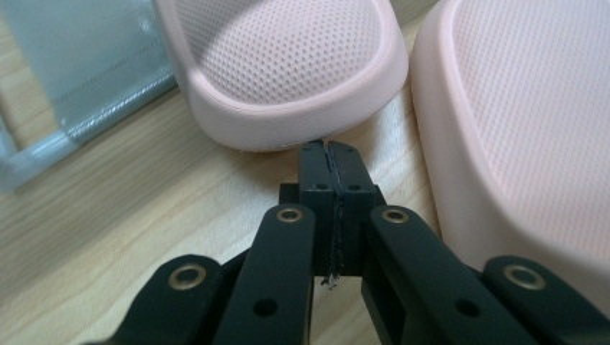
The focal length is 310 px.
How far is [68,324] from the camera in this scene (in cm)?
11.8

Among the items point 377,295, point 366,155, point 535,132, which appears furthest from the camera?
point 366,155

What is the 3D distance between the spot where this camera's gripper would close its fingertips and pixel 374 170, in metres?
0.04

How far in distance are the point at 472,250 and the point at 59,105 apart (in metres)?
0.19

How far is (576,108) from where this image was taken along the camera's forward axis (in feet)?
0.36

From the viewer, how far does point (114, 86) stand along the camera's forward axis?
0.487ft

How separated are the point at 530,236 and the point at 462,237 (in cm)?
2.3

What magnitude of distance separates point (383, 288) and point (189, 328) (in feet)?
0.15

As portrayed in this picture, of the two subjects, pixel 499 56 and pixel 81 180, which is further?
pixel 81 180

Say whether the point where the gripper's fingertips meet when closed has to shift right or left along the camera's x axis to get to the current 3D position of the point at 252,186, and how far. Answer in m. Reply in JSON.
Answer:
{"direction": "left", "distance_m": 0.027}

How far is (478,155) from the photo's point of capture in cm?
10.2

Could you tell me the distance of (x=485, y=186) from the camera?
9.7cm

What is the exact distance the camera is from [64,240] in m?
0.13

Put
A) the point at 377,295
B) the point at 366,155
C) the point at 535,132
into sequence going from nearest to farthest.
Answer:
the point at 377,295, the point at 535,132, the point at 366,155

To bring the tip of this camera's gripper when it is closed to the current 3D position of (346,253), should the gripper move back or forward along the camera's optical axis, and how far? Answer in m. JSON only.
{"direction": "back", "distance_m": 0.023}

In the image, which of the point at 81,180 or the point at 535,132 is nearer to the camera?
the point at 535,132

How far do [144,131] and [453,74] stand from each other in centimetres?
13.5

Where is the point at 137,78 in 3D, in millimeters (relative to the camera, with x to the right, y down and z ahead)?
(-81, -46, 151)

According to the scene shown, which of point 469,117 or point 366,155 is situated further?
point 366,155

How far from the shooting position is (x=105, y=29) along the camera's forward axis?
167 mm

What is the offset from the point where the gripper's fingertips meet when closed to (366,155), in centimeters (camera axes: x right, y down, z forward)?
(2.2, -0.3, 2.8)

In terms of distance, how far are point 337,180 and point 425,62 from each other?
0.07 m

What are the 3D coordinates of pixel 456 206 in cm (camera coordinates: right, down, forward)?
(5.3, 1.2, 10.8)

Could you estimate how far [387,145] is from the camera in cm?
13.7

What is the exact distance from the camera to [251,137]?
111mm

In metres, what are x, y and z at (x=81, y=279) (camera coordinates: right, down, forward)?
(-0.089, 0.043, 0.124)

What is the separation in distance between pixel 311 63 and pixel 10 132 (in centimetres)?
15.0
